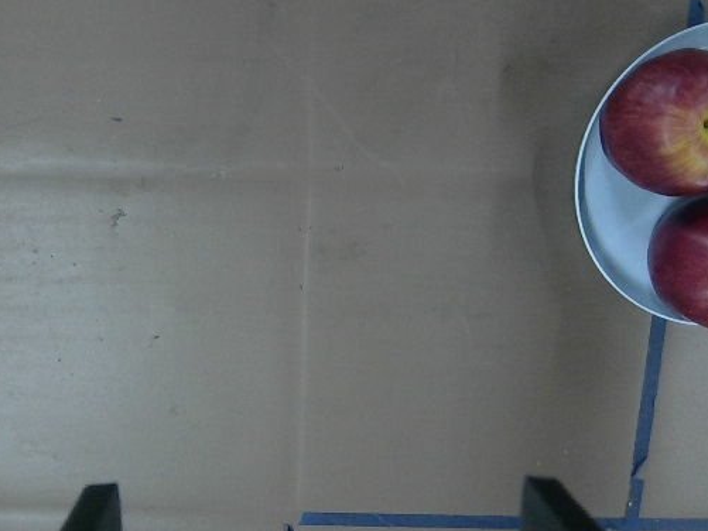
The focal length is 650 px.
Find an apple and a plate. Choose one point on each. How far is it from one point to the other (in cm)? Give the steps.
Apple: pixel (659, 115), depth ≈ 33.8 cm
Plate: pixel (619, 213), depth ≈ 40.8 cm
Gap in the image plane ≈ 5.0 cm
Depth gap = 40.8 − 33.8 = 7.0 cm
Total distance = √(gap in the image plane² + depth gap²) = √(5.0² + 7.0²) = 8.6 cm
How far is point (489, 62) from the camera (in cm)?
39.8
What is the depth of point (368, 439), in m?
0.441
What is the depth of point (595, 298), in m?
0.423
